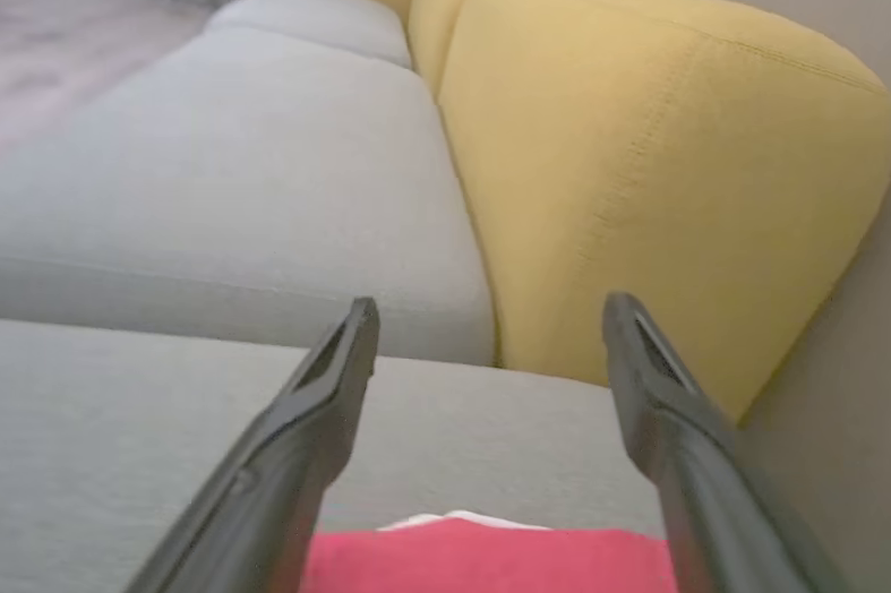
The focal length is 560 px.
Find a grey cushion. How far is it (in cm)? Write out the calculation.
Pixel: (272, 11)
Edges: (233, 1), (404, 34)
Apparent span = sqrt((404 - 233)^2 + (34 - 1)^2) = 174 px
Real span ≈ 53.0 cm
Depth = focal length * real span / apparent span = 560 * 53.0 / 174 = 170.6 cm
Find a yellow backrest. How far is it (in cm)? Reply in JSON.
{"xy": [675, 130], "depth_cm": 46.7}
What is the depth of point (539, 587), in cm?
21.8
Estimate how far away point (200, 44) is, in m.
1.117
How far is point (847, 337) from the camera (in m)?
0.579
